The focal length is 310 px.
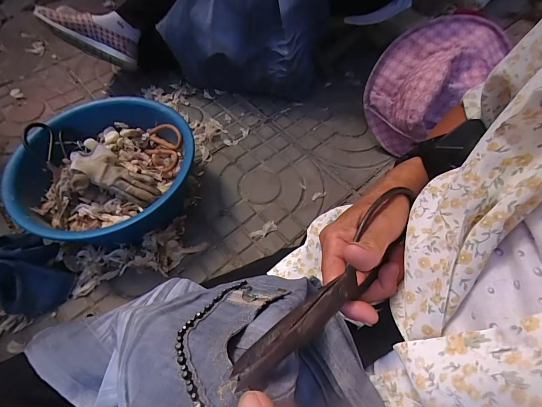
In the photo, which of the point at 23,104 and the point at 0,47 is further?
the point at 0,47

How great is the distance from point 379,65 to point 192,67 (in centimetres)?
45.0

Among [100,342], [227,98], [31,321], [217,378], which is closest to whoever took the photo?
[217,378]

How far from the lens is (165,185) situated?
65.1 cm

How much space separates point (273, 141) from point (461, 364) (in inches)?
26.25

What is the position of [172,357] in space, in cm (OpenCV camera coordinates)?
(-6.6, 10.3, 20.9)

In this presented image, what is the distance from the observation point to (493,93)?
26.0cm

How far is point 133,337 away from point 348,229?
7.62 inches

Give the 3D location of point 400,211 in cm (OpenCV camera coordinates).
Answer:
(10.3, 0.6, 24.6)

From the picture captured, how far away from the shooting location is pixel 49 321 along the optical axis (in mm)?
576

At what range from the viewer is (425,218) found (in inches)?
9.14

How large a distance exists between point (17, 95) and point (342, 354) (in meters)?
1.04

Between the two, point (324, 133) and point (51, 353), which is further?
point (324, 133)

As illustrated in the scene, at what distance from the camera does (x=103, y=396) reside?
359 millimetres

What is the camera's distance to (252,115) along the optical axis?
2.694 ft

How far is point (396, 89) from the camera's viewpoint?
64.4 centimetres

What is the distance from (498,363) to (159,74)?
1011mm

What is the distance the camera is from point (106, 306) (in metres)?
0.59

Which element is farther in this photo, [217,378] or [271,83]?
[271,83]

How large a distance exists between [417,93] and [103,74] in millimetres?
827

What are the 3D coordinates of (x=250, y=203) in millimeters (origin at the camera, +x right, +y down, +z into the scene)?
(-45, 0, 694)

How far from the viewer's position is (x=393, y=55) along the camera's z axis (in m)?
0.63

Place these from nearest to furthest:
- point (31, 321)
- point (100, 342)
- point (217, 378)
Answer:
point (217, 378) < point (100, 342) < point (31, 321)
